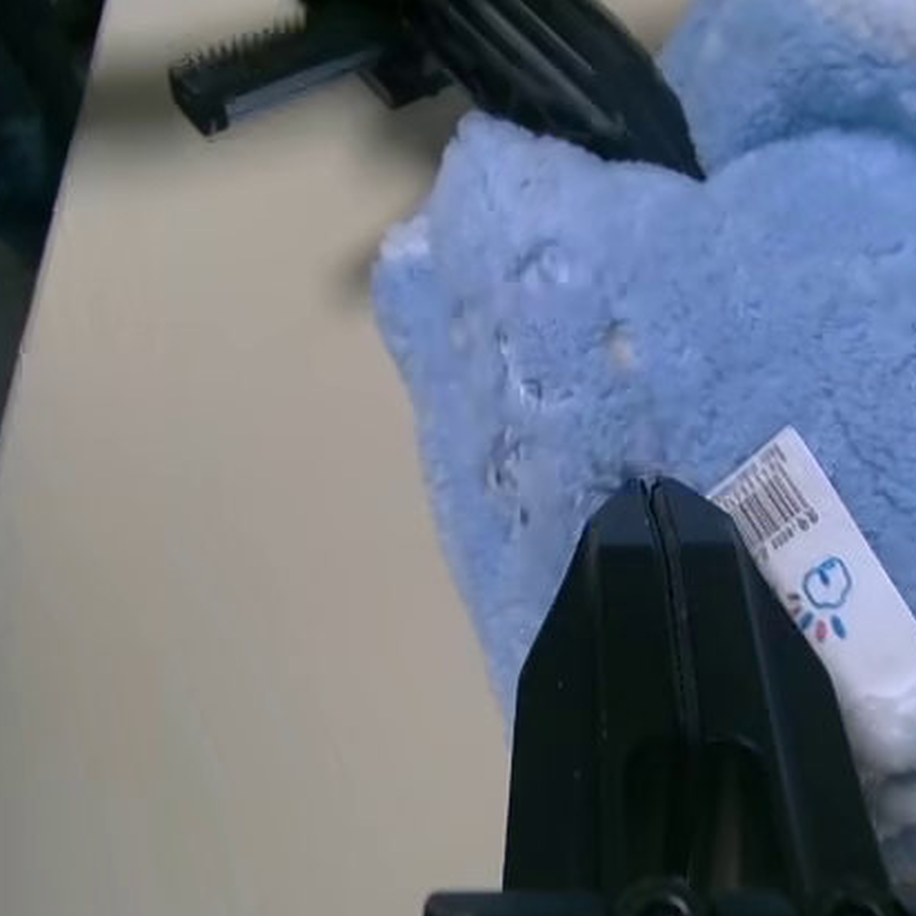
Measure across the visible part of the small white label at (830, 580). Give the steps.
Physical size ~ 4.1 cm
Endpoints: (748, 458), (905, 692)
Size in the image = sqrt((905 - 748)**2 + (692 - 458)**2) = 282 px
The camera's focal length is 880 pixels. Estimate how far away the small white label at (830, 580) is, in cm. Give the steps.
Distance from the camera = focal length * physical size / size in the image = 880 * 4.1 / 282 = 12.8 cm
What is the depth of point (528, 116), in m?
0.204
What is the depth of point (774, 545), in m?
0.126
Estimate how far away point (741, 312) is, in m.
0.152
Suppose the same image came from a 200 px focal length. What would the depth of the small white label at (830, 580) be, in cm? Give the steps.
Distance from the camera = focal length * physical size / size in the image = 200 * 4.1 / 282 = 2.9 cm
